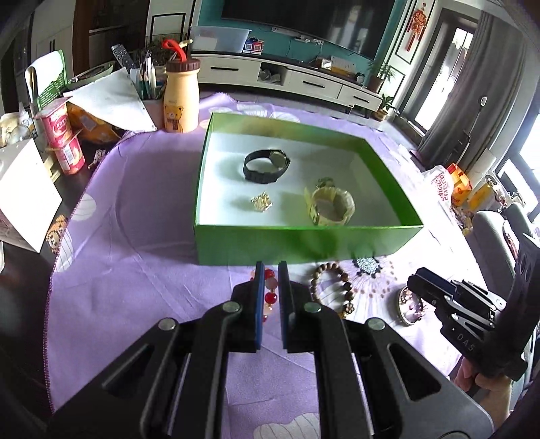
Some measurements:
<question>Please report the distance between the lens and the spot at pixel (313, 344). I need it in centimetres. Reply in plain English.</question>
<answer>The spot at pixel (313, 344) appears at a camera distance of 6.2 cm.</answer>
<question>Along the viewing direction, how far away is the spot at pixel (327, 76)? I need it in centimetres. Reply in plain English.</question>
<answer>Looking through the camera, the spot at pixel (327, 76) is about 160.4 cm away.</answer>
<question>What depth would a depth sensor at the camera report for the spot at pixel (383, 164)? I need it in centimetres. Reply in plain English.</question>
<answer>The spot at pixel (383, 164) is at a depth of 30.0 cm.</answer>
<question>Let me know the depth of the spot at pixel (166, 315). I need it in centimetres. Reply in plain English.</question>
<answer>The spot at pixel (166, 315) sits 16.3 cm from the camera.</answer>
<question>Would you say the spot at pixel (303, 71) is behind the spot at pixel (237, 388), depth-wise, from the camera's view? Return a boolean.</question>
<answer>true</answer>
